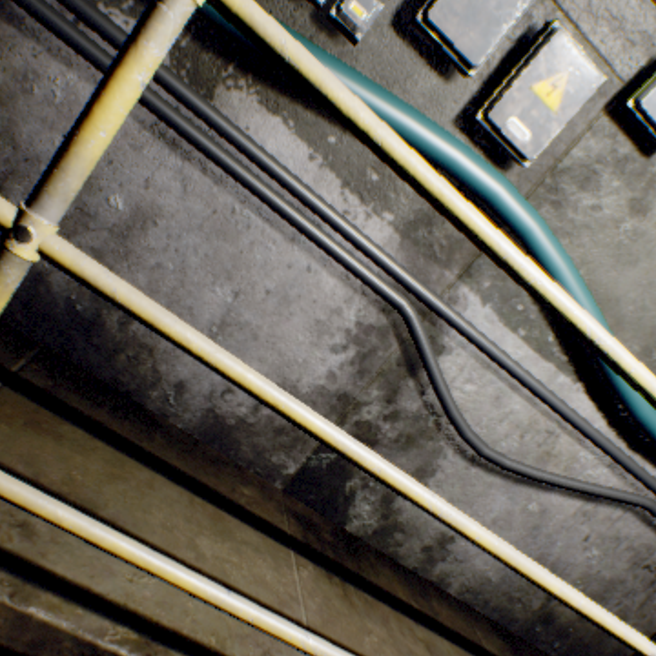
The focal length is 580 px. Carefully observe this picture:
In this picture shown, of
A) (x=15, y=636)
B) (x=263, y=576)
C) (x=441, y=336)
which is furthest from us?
(x=441, y=336)

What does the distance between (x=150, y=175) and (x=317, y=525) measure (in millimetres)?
1695

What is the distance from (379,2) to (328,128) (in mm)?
445

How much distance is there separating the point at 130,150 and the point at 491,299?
1638mm

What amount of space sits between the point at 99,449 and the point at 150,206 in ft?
3.22

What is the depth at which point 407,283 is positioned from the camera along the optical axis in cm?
252

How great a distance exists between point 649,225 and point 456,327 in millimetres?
957

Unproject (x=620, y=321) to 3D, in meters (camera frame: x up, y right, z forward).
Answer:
(0.01, 1.38, 2.81)

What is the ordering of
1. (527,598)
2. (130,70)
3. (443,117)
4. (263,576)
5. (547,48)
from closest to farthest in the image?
1. (130,70)
2. (263,576)
3. (547,48)
4. (443,117)
5. (527,598)

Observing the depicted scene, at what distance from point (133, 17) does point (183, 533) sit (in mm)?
1811

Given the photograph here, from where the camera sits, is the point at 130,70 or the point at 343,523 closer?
the point at 130,70

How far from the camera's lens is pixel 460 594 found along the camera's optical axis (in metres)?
3.10

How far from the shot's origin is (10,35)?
84.0 inches

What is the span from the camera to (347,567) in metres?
2.49

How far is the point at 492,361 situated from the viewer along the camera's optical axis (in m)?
2.70

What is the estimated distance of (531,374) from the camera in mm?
2743

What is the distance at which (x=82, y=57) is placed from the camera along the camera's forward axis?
83.1 inches

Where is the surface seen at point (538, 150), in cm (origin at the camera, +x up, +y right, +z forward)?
(67, 81, 239)

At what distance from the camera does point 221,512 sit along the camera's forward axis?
2168 millimetres

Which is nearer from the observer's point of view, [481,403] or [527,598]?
[481,403]

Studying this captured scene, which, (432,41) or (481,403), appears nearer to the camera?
(432,41)

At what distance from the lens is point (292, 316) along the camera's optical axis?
8.45ft

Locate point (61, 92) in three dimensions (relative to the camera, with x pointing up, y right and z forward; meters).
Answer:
(0.84, -0.97, 2.21)
